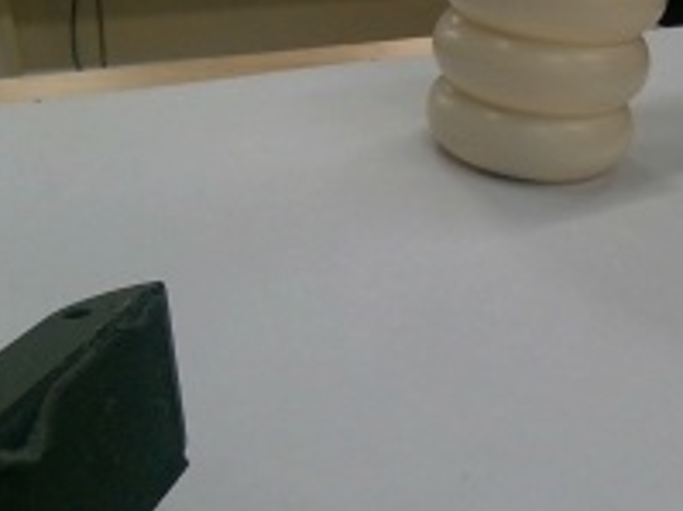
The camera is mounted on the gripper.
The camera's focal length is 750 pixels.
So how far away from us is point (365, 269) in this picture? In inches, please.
11.1 inches, roughly.
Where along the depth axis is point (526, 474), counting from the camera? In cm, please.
Depth: 19.2 centimetres.
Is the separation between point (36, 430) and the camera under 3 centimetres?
no
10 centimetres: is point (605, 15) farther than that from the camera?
yes
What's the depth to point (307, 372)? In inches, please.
It's 9.0 inches away.
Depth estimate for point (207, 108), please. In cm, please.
Looks like 41.6 centimetres.
